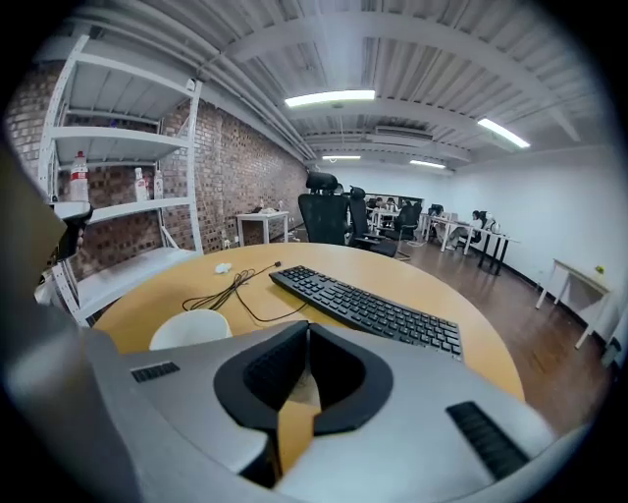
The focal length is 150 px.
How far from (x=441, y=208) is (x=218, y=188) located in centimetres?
535.9

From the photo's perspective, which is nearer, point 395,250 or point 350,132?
point 395,250

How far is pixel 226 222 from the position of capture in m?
2.041

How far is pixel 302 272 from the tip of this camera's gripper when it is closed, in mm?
316

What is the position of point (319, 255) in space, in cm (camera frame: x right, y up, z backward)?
(3.5, -2.3, -60.4)

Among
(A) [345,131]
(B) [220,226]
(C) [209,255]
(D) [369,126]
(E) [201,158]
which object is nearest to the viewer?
(C) [209,255]

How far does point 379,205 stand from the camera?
416.6 centimetres

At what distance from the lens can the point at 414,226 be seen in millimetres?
2208

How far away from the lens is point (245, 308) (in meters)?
0.294

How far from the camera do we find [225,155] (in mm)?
1756

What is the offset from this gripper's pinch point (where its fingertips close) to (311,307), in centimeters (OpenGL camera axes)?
(0.8, -7.0, -19.8)

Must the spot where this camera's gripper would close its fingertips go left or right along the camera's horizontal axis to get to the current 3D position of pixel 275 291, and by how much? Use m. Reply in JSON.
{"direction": "left", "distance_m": 0.083}

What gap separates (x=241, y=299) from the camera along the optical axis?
32.6 cm

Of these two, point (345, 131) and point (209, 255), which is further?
point (345, 131)

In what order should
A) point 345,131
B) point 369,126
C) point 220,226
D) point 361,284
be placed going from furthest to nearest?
point 345,131 > point 369,126 > point 220,226 > point 361,284

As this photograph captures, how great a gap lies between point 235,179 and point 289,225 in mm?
2488

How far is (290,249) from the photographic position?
0.685 meters

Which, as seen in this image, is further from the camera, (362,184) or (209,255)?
(362,184)

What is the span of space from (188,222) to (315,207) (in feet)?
4.936

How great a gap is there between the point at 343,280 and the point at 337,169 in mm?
5227

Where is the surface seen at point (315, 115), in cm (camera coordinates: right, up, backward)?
(9.2, 270.0, -236.0)

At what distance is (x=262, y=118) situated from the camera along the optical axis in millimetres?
2267

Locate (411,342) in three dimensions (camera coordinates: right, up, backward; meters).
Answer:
(0.156, -0.143, -0.182)

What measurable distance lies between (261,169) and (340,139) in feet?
8.168

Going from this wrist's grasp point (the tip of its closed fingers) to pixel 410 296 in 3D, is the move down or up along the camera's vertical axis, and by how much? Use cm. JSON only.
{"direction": "down", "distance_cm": 6.5}

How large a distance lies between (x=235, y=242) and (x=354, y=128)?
12.630 ft

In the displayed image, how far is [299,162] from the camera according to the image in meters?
4.579
